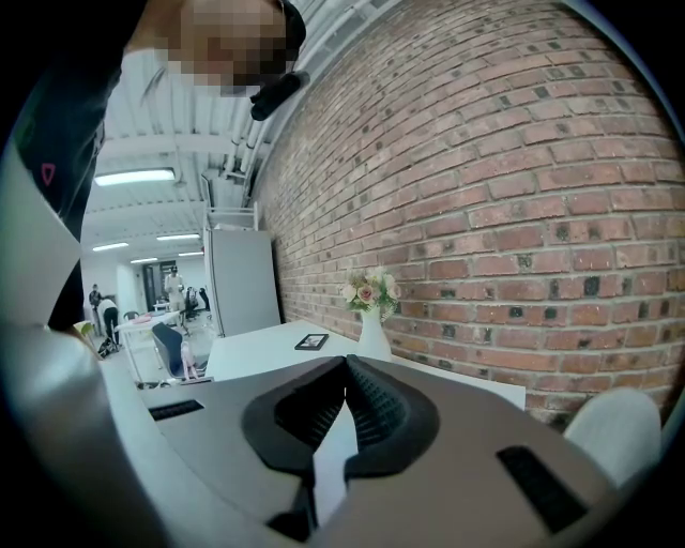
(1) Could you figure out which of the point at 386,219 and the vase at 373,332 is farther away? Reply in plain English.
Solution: Probably the point at 386,219.
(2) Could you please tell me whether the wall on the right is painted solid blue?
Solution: No, it isn't.
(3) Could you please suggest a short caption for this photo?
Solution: Gripper facing a table beside a brick wall
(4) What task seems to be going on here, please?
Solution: The gripper seems to be approaching a white table that holds flowers and a small dark-framed item, perhaps to pick up or arrange something.
